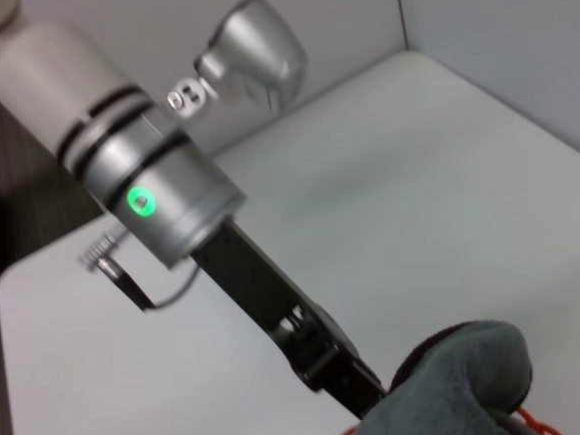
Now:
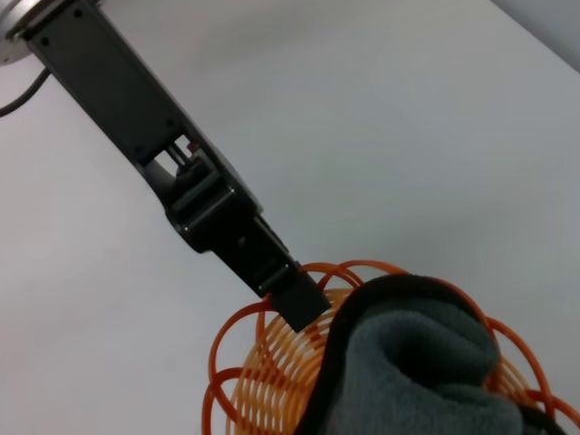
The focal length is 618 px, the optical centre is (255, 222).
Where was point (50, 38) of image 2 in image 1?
[210, 257]
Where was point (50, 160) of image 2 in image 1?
[182, 304]
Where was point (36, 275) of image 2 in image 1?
[176, 404]
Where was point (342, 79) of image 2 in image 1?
[421, 218]
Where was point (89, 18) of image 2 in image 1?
[233, 241]
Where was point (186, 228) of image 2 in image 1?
[306, 376]
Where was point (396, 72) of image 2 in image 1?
[468, 209]
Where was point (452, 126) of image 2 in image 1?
[524, 254]
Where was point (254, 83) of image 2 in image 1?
[344, 227]
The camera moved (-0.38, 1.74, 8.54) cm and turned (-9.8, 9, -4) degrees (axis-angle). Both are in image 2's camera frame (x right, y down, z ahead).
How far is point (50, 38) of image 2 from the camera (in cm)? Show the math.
Same point in image 1: (210, 257)
Lens distortion: small
Without the rotation = (210, 257) rotated by (9.8, -9, 4) degrees = (111, 144)
Parallax in y = 144 - 38 = 106 px
Pixels from centre = 144 - 222 = -78 px
Depth = (focal length * move down - pixels from centre * move ahead) / parallax = (618 * 1.74 - (-78) * 8.54) / 106 = (1075.32 - (-666.12)) / 106 = 1741.44 / 106 = 16.4 cm
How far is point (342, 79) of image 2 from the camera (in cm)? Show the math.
Same point in image 1: (421, 218)
Lens distortion: small
Without the rotation = (421, 218) rotated by (9.8, -9, 4) degrees = (325, 121)
Parallax in y = 121 - 79 = 42 px
Pixels from centre = 121 - 222 = -101 px
Depth = (focal length * move down - pixels from centre * move ahead) / parallax = (618 * 1.74 - (-101) * 8.54) / 42 = (1075.32 - (-862.54)) / 42 = 1937.86 / 42 = 46.1 cm
